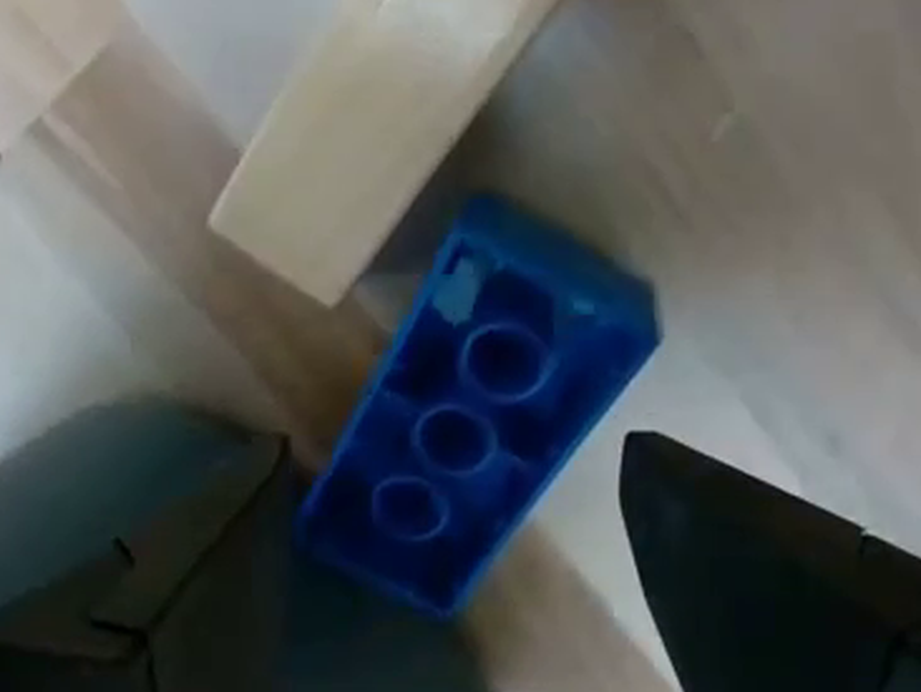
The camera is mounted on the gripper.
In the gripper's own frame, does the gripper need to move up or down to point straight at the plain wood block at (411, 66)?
up

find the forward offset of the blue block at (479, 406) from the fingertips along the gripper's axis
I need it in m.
around 0.014 m

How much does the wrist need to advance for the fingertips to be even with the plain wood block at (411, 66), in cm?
around 2.0 cm

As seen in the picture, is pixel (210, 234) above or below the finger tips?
above

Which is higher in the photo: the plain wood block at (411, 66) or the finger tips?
the plain wood block at (411, 66)

